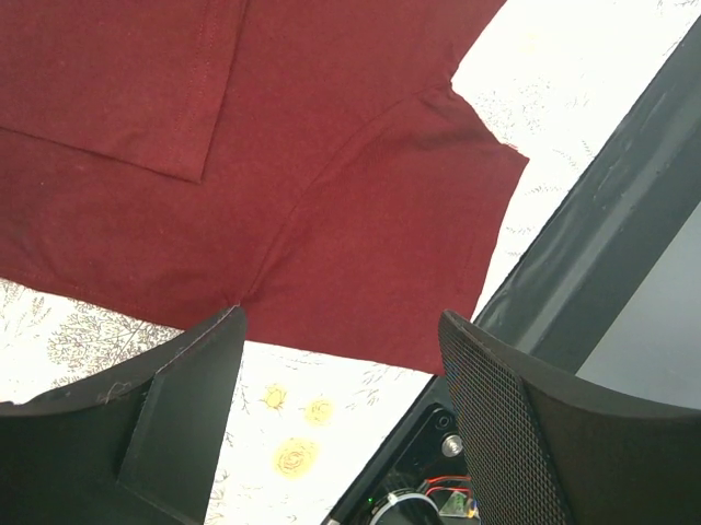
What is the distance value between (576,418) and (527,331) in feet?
1.076

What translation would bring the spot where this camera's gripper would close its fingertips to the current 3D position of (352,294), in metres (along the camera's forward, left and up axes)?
(0.161, -0.009, -0.002)

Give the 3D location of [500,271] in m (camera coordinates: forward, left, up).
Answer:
(0.344, -0.127, -0.004)

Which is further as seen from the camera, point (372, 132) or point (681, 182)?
point (681, 182)

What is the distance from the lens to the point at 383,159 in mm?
299

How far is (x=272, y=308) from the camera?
29.6cm

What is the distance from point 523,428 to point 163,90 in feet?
0.843

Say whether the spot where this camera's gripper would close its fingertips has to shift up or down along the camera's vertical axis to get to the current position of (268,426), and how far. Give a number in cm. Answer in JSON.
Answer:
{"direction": "down", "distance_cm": 9.9}

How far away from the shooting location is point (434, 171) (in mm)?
311

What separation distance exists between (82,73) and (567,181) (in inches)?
13.70

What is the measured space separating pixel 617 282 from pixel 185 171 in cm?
37.0

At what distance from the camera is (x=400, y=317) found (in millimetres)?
325

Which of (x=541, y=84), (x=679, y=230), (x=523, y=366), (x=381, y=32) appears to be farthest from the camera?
(x=679, y=230)

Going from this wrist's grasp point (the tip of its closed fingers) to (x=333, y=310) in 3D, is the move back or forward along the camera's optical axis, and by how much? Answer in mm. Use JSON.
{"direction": "forward", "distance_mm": 160}

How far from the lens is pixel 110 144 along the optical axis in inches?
9.75

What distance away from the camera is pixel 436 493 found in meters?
0.365

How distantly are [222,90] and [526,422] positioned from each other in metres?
0.251

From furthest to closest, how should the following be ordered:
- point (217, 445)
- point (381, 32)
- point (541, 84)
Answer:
1. point (541, 84)
2. point (381, 32)
3. point (217, 445)

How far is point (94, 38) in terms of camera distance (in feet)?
0.773

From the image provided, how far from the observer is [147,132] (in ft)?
0.828

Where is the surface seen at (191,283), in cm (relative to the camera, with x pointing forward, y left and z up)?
(27.7, 9.7, -1.1)

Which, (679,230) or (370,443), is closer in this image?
(370,443)

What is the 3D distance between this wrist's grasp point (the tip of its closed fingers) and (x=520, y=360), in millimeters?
67

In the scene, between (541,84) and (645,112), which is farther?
(645,112)

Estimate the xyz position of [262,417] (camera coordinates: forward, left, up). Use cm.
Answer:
(31.1, 5.8, -10.9)

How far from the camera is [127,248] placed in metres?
0.263

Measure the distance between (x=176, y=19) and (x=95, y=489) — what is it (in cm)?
25.7
